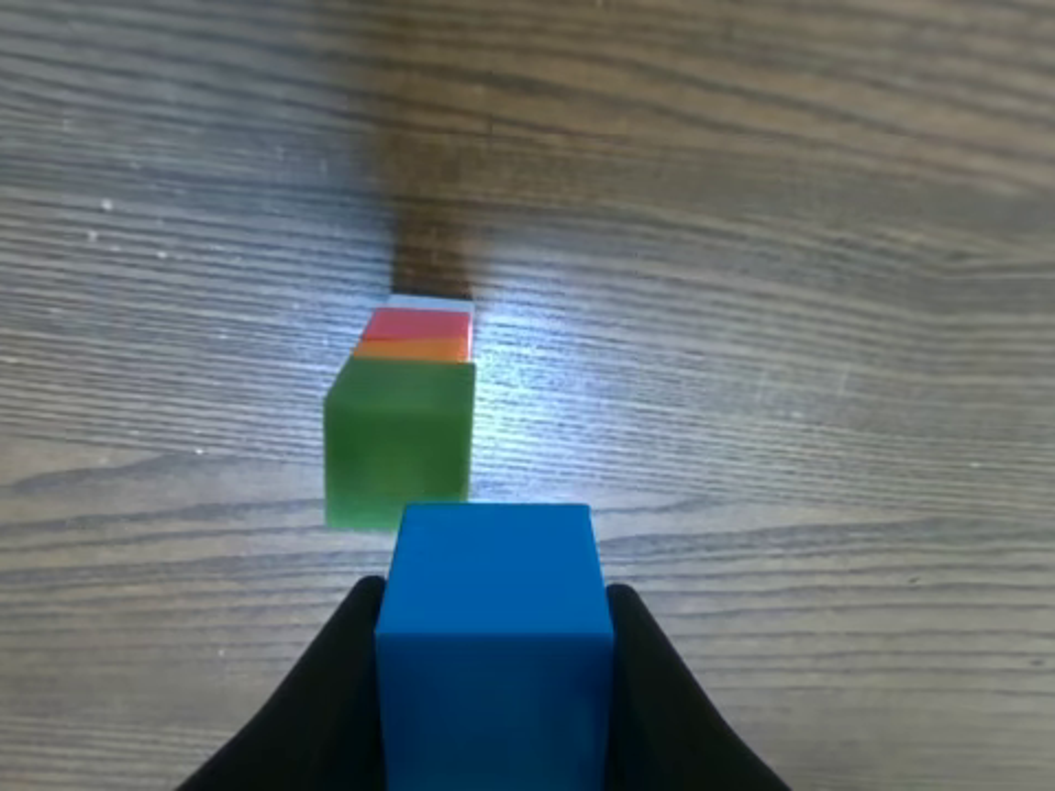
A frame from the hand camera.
Prompt: Scanning the photo from top to bottom, do you reach the blue cube located at x=497, y=618 before the green cube located at x=398, y=405?
Response: no

Prompt: In a depth visualization where nearer surfaces are drawn brighter, which would appear brighter, the orange block located at x=438, y=350 or the blue cube located at x=497, y=618?
Response: the blue cube

Prompt: Would the orange block located at x=438, y=350 take up more of the picture if it were relocated to the blue cube located at x=497, y=618's position?
Response: yes

